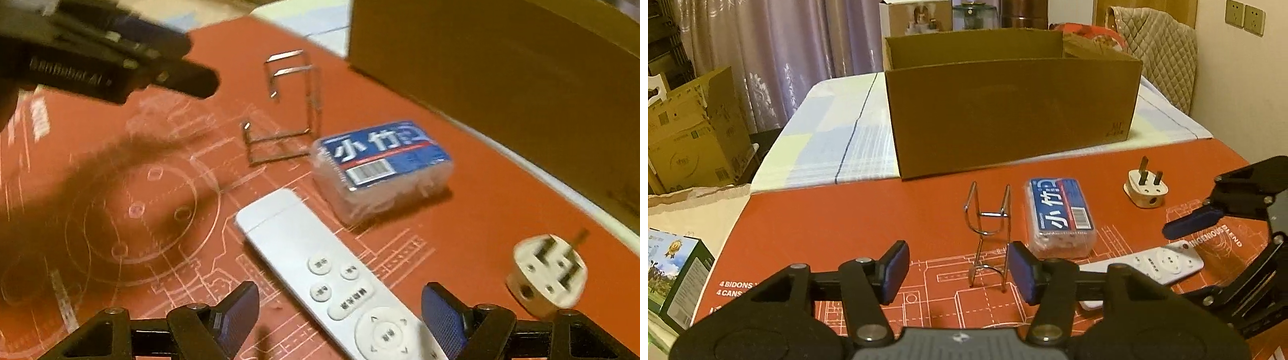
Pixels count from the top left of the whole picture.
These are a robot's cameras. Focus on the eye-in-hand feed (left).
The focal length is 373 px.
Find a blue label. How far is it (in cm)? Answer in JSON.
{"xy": [384, 164], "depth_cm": 22.0}
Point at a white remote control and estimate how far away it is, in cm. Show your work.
Pixel: (337, 288)
Edge pixels: (314, 320), (367, 268)
Apparent span = sqrt((367 - 314)^2 + (320 - 268)^2) = 74 px
True span: about 3.7 cm
Depth = focal length * true span / apparent span = 373 * 3.7 / 74 = 18.7 cm
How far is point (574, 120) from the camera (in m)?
0.236
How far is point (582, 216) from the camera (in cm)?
25.0
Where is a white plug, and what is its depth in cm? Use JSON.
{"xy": [547, 271], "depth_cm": 18.8}
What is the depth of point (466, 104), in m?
0.299
